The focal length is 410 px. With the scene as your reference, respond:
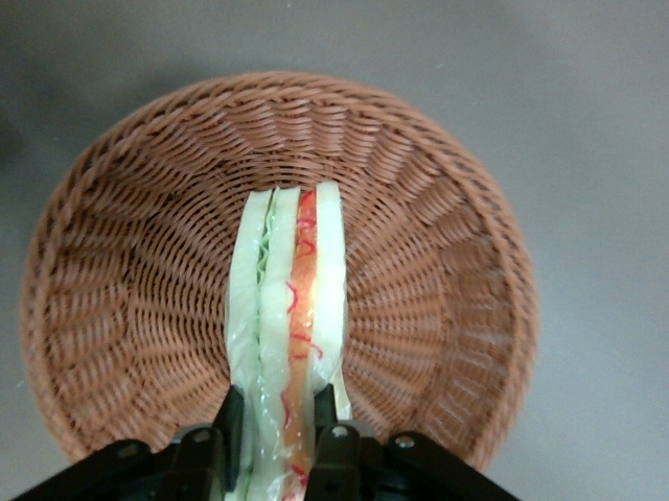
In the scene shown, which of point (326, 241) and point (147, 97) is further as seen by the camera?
point (147, 97)

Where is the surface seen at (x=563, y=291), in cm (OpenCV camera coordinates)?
(16.3, 2.6, 29.0)

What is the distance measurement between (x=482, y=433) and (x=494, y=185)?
0.15m

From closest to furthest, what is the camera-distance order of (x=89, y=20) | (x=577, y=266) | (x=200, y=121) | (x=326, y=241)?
1. (x=326, y=241)
2. (x=200, y=121)
3. (x=89, y=20)
4. (x=577, y=266)

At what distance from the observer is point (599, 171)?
10.97 inches

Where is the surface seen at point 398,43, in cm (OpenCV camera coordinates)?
(4.0, -13.8, 26.2)

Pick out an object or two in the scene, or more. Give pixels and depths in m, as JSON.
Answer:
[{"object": "basket", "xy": [125, 281], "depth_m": 0.264}, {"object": "sandwich", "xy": [287, 319], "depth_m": 0.152}]

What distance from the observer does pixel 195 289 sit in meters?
0.27

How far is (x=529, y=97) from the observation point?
0.27 metres

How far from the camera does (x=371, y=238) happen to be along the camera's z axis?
26.3 centimetres

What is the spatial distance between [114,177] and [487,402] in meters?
0.25

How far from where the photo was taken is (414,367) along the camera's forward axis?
0.28m

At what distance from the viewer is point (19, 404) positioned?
0.939 ft

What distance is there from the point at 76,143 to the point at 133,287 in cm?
10.1

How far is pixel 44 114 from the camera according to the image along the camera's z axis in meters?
0.26

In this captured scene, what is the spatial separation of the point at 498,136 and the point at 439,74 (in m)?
0.06

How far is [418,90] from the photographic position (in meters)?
0.27

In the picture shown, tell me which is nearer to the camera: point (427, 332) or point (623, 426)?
point (427, 332)
